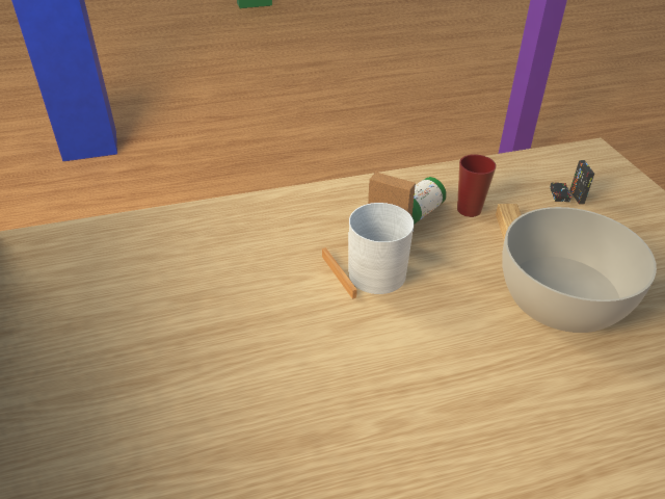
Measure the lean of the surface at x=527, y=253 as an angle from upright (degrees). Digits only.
27
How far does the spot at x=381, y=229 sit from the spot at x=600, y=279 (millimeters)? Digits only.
415
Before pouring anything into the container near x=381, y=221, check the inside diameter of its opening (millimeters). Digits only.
109
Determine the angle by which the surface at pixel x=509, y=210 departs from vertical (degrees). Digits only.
90
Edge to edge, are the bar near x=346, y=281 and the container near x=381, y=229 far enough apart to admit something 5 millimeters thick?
yes
